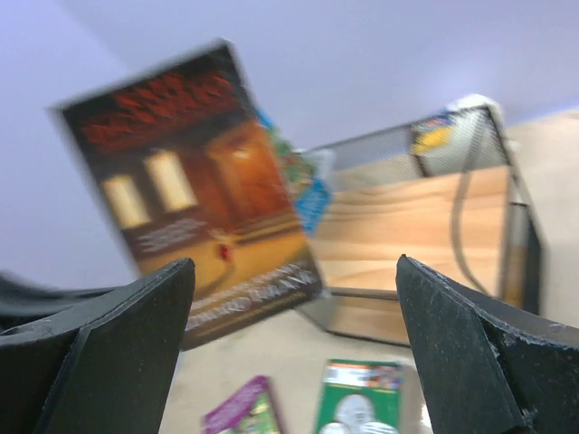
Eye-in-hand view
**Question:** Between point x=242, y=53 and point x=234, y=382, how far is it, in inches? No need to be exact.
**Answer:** 24

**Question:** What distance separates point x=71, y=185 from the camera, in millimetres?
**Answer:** 709

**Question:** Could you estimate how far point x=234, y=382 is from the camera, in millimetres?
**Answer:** 657

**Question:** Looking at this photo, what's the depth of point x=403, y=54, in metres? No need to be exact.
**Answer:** 0.57

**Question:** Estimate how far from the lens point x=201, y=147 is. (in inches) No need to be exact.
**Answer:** 10

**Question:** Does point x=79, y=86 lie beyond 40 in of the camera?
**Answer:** Nope

